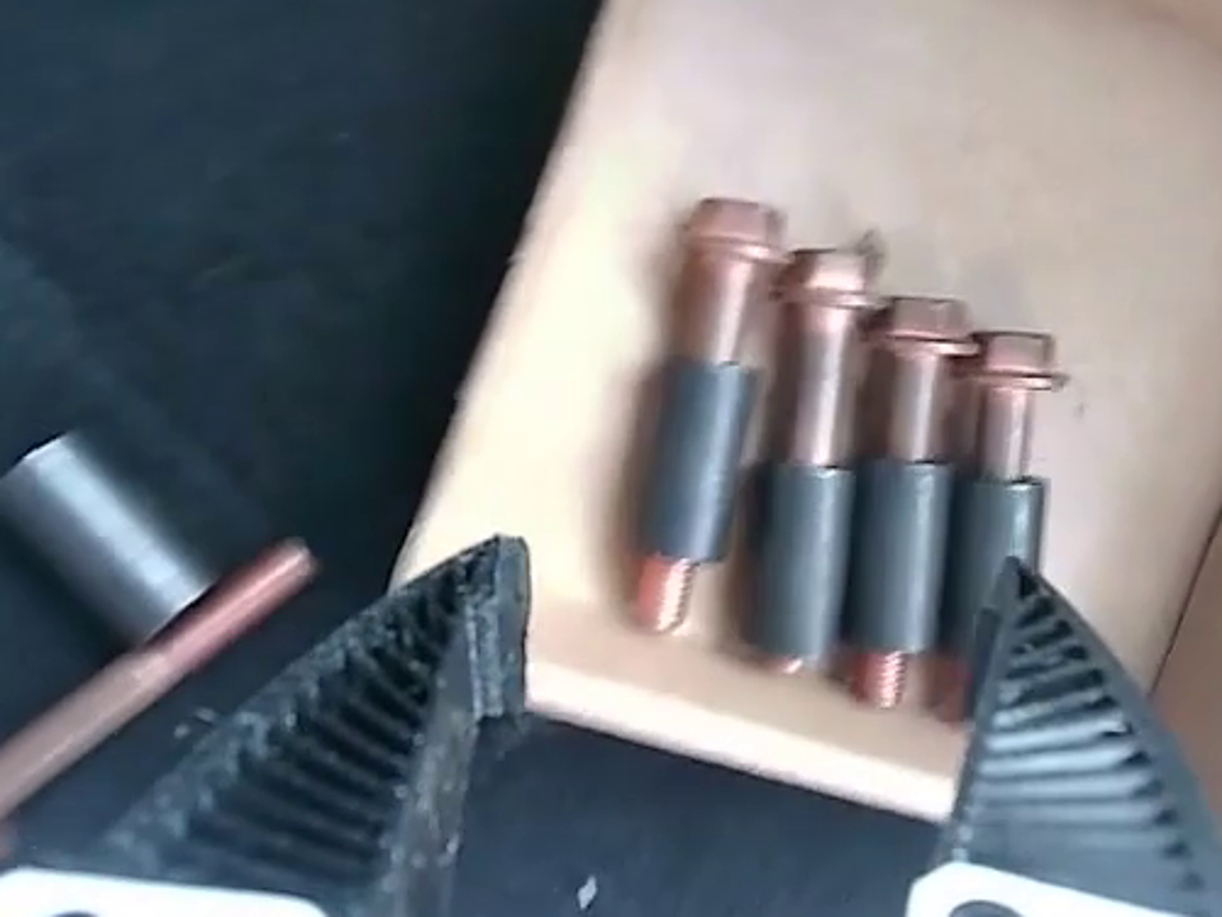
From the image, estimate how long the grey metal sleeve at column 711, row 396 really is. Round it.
4 cm

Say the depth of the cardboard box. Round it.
23 cm

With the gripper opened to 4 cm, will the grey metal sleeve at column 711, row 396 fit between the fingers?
yes

